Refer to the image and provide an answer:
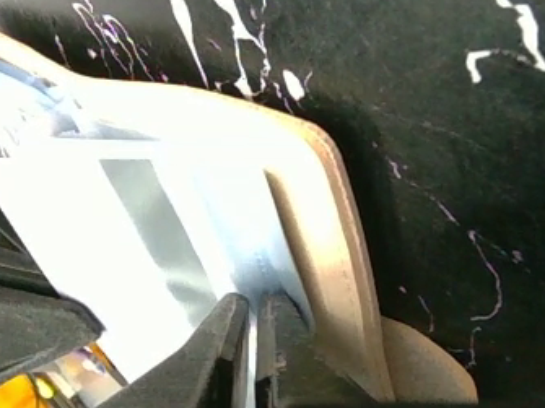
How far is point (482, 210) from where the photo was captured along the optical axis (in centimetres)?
8.8

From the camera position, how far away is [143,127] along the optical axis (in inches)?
5.56

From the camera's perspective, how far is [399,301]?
0.384 ft

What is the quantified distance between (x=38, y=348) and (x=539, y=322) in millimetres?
131

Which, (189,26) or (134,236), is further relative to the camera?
(134,236)

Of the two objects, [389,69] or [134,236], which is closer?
[389,69]

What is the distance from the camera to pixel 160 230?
15.3 cm

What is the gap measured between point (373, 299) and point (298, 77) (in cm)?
3.8

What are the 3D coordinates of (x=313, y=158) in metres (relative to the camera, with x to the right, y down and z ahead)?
(0.006, -0.007, 0.104)

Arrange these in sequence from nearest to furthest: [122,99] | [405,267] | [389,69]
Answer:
[389,69], [405,267], [122,99]

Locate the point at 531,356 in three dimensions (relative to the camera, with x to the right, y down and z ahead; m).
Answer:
(0.036, 0.021, 0.097)

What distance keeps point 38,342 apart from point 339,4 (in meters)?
0.127

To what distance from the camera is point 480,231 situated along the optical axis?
91 millimetres

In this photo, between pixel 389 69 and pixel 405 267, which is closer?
pixel 389 69

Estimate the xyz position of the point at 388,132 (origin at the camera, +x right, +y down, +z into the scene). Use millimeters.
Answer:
(15, -10, 94)

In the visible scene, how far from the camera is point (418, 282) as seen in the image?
0.109m

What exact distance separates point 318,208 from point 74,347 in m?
0.098

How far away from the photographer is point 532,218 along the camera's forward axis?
0.082m

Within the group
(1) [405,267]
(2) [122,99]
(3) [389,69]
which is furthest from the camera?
(2) [122,99]

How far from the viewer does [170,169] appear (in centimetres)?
13.9

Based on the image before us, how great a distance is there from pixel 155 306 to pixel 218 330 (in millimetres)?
58

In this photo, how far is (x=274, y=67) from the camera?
0.107 m

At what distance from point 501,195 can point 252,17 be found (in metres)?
0.045
